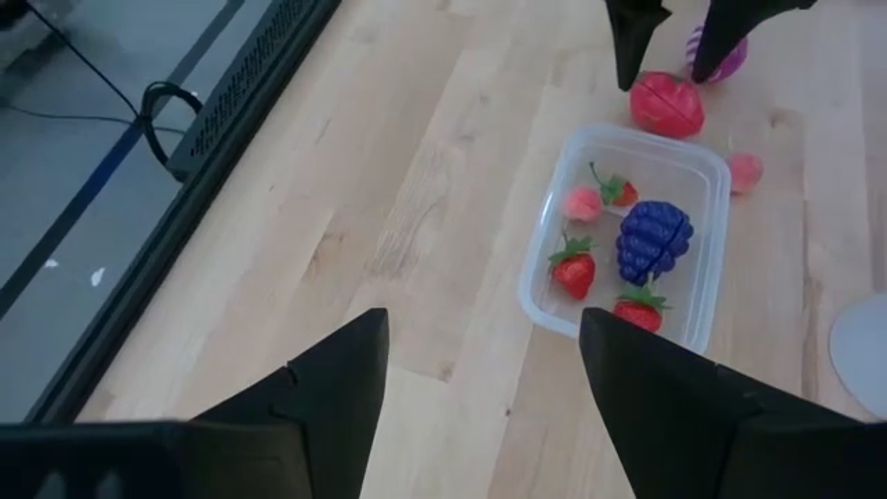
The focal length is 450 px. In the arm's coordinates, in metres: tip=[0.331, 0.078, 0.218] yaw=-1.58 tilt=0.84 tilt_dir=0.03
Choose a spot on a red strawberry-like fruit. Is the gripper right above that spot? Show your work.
Red strawberry-like fruit: at (574, 265)
Where the gripper would land: (478, 437)
Gap right in the picture ≈ 0.074 m
Gap up in the picture ≈ 0.113 m
Picture right, in the arm's axes = (cos(yaw), sin(yaw)) = (cos(-1.58), sin(-1.58)) = (-0.009, -1.000)
Picture up, in the arm's axes = (-sin(yaw), cos(yaw)) = (1.000, -0.009)
Move = gap right * picture right + gap up * picture up = 0.074 * (-0.009, -1.000) + 0.113 * (1.000, -0.009) = (0.112, -0.075) m
New position = tip + move = (0.331, 0.078) + (0.112, -0.075) = (0.443, 0.003) m
Distance to move = sqrt(0.112^2 + (-0.075)^2) = 0.135 m
Lined up (within 0.02 m)? 0.135 >= 0.02, so no
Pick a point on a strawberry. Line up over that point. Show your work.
Strawberry: at (617, 189)
Where the gripper would land: (478, 437)
Gap right in the picture ≈ 0.120 m
Gap up in the picture ≈ 0.185 m
Picture right, in the arm's axes = (cos(yaw), sin(yaw)) = (cos(-1.58), sin(-1.58)) = (-0.009, -1.000)
Picture up, in the arm's axes = (-sin(yaw), cos(yaw)) = (1.000, -0.009)
Move = gap right * picture right + gap up * picture up = 0.120 * (-0.009, -1.000) + 0.185 * (1.000, -0.009) = (0.184, -0.122) m
New position = tip + move = (0.331, 0.078) + (0.184, -0.122) = (0.515, -0.044) m
Distance to move = sqrt(0.184^2 + (-0.122)^2) = 0.221 m
Lined up before the move (within 0.02 m)? 0.221 >= 0.02, so no
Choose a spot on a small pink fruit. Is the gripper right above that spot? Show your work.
Small pink fruit: at (746, 165)
Where the gripper would land: (478, 437)
Gap right in the picture ≈ 0.225 m
Gap up in the picture ≈ 0.199 m
Picture right, in the arm's axes = (cos(yaw), sin(yaw)) = (cos(-1.58), sin(-1.58)) = (-0.009, -1.000)
Picture up, in the arm's axes = (-sin(yaw), cos(yaw)) = (1.000, -0.009)
Move = gap right * picture right + gap up * picture up = 0.225 * (-0.009, -1.000) + 0.199 * (1.000, -0.009) = (0.197, -0.227) m
New position = tip + move = (0.331, 0.078) + (0.197, -0.227) = (0.528, -0.149) m
Distance to move = sqrt(0.197^2 + (-0.227)^2) = 0.301 m
Lined up (within 0.02 m)? 0.301 >= 0.02, so no
